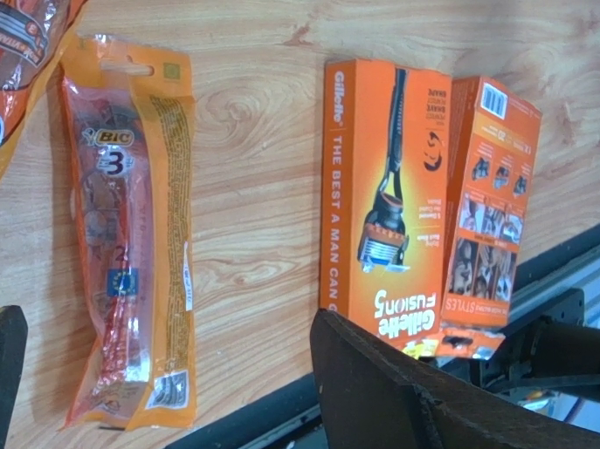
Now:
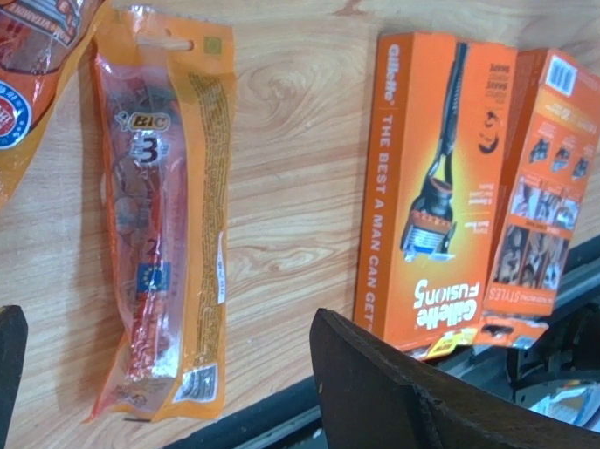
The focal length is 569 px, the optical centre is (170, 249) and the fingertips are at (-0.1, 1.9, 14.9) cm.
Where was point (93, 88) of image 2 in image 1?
[61, 108]
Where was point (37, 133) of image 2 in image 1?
[9, 147]
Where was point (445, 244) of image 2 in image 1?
[400, 256]
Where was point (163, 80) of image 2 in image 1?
[126, 101]
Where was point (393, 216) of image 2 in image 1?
[349, 229]
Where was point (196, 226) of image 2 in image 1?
[161, 235]
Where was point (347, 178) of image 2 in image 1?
[304, 195]
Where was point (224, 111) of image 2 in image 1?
[185, 129]
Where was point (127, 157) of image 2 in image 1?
[95, 171]
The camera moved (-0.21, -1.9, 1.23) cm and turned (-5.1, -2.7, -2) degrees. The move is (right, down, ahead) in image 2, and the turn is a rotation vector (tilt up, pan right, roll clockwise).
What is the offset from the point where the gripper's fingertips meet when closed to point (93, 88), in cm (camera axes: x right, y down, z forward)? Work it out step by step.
In image 1: (61, 108)
Lens distortion: small
Corrected for the turn = (61, 108) rotated by (5.1, 2.7, 2) degrees = (92, 51)
Shift in y = 51 − 88 = -37 px
Pixels from centre = 51 − 249 = -198 px
Depth = (focal length × move down − pixels from centre × move ahead) / shift = (569 × (-1.9) − (-198) × 1.23) / (-37) = (-1081.1 − (-243.54)) / (-37) = -837.56 / (-37) = 22.6 cm
Right of the camera = (x − centre x) × depth / focal length = (93 − 170) × 22.6 / 569 = -3.1 cm
Down from the camera = (y − centre y) × depth / focal length = (88 − 249) × 22.6 / 569 = -6.4 cm
Offset = (right, down, depth) − fingertips = (-3.1, -6.4, 22.6) − (-0.1, 1.9, 14.9) = (-3.0, -8.3, 7.7) cm
If I closed now, would that point be between the fingertips? no
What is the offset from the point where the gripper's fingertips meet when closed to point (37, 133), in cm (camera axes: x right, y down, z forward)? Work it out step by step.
In image 1: (9, 147)
Lens distortion: small
Corrected for the turn = (9, 147) rotated by (5.1, 2.7, 2) degrees = (39, 90)
Shift in y = 90 − 133 = -43 px
Pixels from centre = 90 − 249 = -159 px
Depth = (focal length × move down − pixels from centre × move ahead) / shift = (569 × (-1.9) − (-159) × 1.23) / (-43) = (-1081.1 − (-195.57)) / (-43) = -885.53 / (-43) = 20.6 cm
Right of the camera = (x − centre x) × depth / focal length = (37 − 170) × 20.6 / 569 = -4.8 cm
Down from the camera = (y − centre y) × depth / focal length = (133 − 249) × 20.6 / 569 = -4.2 cm
Offset = (right, down, depth) − fingertips = (-4.8, -4.2, 20.6) − (-0.1, 1.9, 14.9) = (-4.7, -6.1, 5.7) cm
If I closed now, would that point be between the fingertips? no
